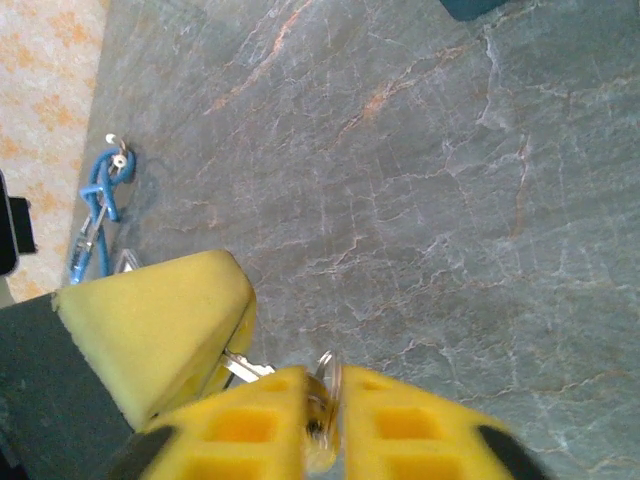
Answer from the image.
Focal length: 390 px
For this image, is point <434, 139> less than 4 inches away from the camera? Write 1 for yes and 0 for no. 0
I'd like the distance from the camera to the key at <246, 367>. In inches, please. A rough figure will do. 4 inches.
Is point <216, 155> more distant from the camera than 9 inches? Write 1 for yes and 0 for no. 1
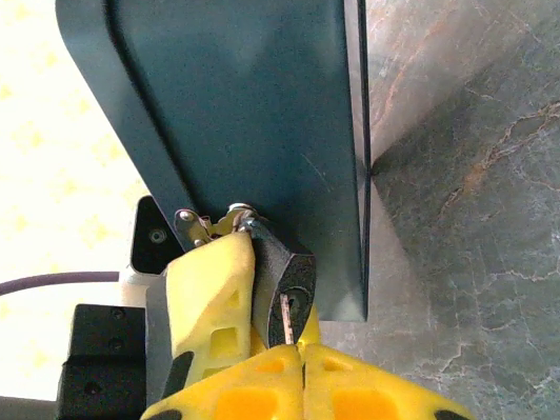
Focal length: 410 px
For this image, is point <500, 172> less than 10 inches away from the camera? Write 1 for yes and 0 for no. 1
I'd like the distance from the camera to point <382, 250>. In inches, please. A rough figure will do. 10 inches.
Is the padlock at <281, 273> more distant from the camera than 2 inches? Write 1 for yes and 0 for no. 1
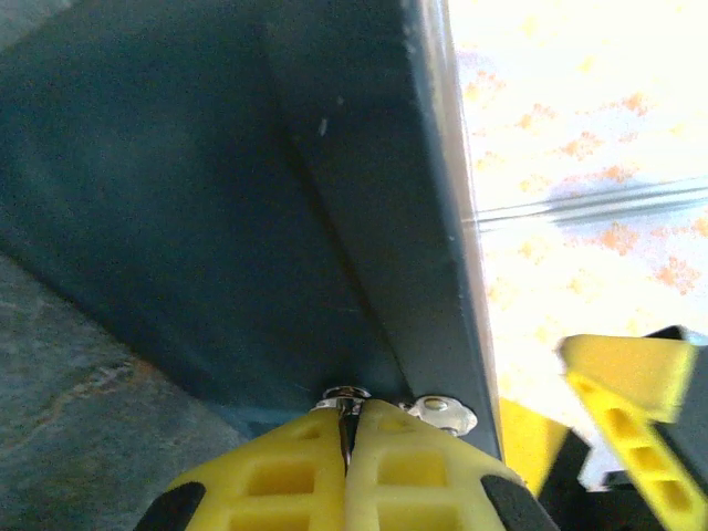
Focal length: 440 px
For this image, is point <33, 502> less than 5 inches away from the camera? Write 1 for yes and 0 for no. 1
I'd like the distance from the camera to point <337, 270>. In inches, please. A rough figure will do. 3 inches.
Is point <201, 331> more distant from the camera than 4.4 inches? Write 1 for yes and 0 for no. 0
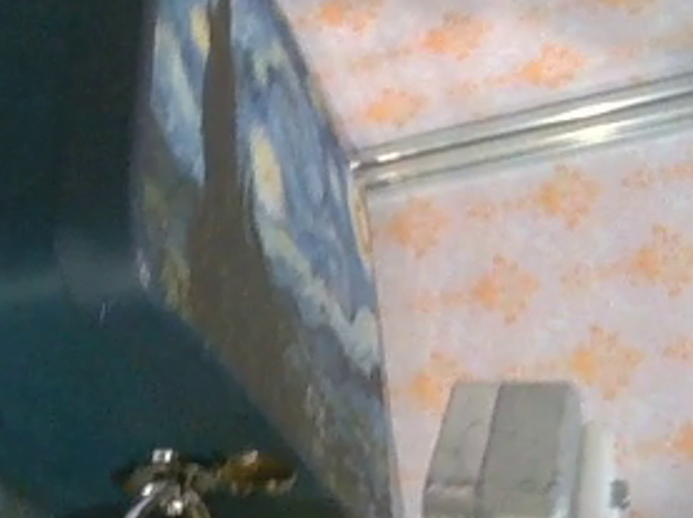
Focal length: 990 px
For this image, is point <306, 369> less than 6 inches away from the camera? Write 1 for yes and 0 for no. 0
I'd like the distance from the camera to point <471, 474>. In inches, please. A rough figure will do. 7 inches.
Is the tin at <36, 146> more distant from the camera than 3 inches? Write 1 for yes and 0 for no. 1
